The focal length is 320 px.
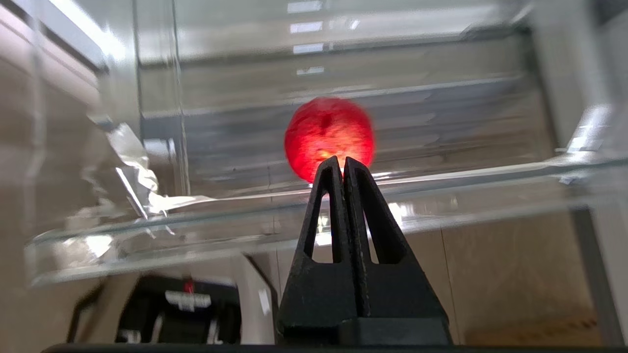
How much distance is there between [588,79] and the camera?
1.072 ft

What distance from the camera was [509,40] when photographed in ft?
1.254

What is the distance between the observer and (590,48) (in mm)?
318

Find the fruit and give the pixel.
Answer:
(327, 133)

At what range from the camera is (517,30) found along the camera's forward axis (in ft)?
1.244
